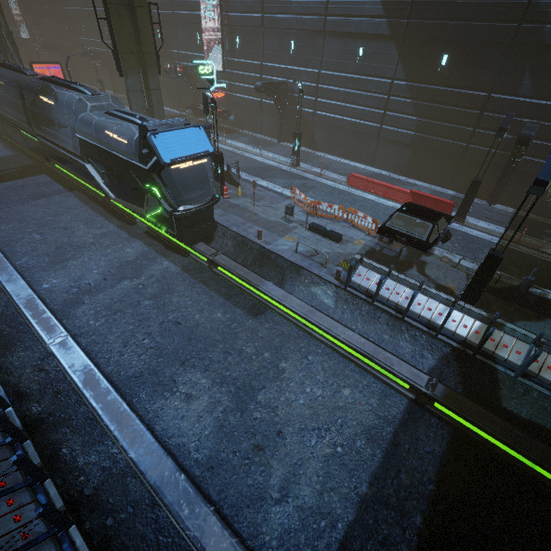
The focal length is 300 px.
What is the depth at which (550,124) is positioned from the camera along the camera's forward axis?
16134mm

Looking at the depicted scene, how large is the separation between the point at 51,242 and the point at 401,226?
16.9m

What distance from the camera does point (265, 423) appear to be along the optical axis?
8797 millimetres

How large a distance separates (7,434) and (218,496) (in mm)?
4937

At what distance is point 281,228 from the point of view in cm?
1545

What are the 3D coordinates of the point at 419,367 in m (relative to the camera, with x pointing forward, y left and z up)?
(10.31, -5.00, -3.19)

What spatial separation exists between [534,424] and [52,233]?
21.8m

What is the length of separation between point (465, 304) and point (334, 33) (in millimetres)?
21507

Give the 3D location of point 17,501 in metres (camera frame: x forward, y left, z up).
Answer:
(5.90, 5.00, -4.37)

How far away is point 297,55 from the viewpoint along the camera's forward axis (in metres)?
23.6

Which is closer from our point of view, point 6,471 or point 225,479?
point 6,471

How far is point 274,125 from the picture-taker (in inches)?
1105

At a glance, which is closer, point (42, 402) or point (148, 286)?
point (42, 402)

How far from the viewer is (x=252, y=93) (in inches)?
1092

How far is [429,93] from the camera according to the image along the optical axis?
19.0 metres

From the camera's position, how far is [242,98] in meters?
28.7

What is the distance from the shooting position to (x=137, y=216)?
1727 centimetres

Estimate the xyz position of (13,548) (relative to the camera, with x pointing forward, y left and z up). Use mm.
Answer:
(5259, 4516, -4704)

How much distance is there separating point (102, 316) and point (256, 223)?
324 inches

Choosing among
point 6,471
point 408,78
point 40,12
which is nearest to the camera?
point 6,471

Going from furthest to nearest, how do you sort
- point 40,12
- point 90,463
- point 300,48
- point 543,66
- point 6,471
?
point 40,12 > point 300,48 > point 543,66 > point 90,463 > point 6,471

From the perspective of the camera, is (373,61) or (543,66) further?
(373,61)

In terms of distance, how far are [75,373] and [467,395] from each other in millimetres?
12182
